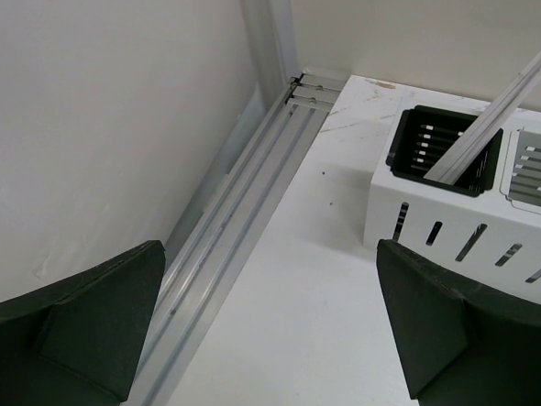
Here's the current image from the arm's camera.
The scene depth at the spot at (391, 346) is 34 centimeters.
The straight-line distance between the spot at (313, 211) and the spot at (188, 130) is 21 centimeters.
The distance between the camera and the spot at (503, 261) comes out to 31 centimeters.
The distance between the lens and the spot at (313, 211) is 44 centimeters.
